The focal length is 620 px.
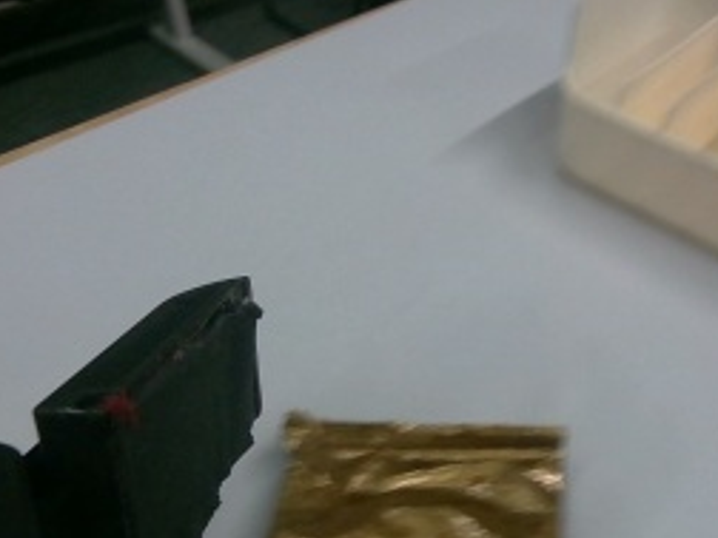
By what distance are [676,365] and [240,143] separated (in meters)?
0.249

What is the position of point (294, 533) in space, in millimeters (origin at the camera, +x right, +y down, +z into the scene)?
(-17, 72, 170)

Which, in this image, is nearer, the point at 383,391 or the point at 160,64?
the point at 383,391

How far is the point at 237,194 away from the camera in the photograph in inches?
12.59

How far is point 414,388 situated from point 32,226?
0.194m

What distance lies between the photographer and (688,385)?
0.228m

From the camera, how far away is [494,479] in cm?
18.5

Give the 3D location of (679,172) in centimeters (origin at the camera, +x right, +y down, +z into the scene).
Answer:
(14.5, -4.4, 26.4)

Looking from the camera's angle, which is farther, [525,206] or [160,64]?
[160,64]

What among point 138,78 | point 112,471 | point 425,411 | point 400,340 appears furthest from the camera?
point 138,78

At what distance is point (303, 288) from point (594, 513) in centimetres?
14.8

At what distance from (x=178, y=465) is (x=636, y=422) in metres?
0.194

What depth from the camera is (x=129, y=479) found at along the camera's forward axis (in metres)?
0.065

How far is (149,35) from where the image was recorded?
69.32 inches

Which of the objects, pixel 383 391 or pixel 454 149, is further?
pixel 454 149

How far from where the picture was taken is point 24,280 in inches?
11.07

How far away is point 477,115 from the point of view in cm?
37.1

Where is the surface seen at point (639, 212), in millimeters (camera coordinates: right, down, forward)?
(145, -30, 304)

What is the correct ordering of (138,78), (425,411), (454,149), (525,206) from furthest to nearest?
(138,78) > (454,149) > (525,206) > (425,411)

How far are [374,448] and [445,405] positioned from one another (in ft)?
0.146

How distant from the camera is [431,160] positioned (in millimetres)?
339

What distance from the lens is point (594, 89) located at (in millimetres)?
312

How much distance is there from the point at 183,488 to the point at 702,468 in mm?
198
